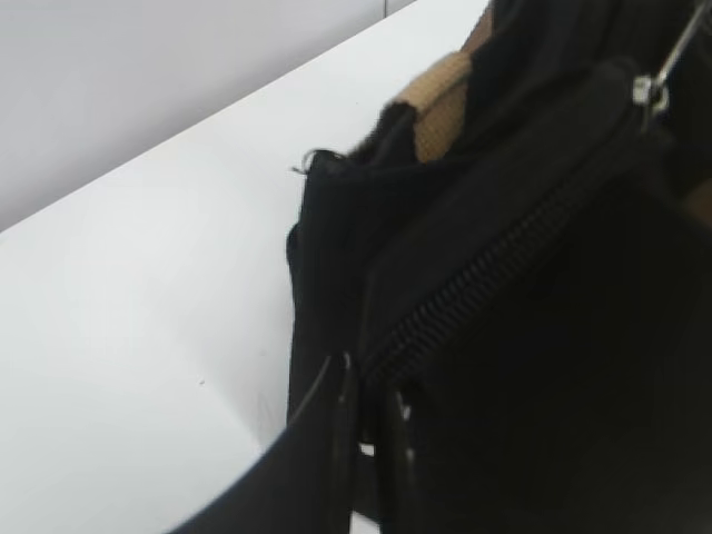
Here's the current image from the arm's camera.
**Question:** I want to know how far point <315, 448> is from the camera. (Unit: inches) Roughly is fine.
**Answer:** Point <315, 448> sits about 3 inches away.

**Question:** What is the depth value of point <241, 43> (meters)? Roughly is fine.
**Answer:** Depth: 0.44 meters.

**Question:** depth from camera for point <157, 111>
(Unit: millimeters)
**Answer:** Roughly 416 millimeters.

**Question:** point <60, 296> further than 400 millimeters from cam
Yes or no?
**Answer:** No.

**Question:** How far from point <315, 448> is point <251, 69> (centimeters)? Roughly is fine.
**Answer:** My estimate is 43 centimeters.

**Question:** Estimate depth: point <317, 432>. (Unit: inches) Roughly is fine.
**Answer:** Depth: 3 inches.

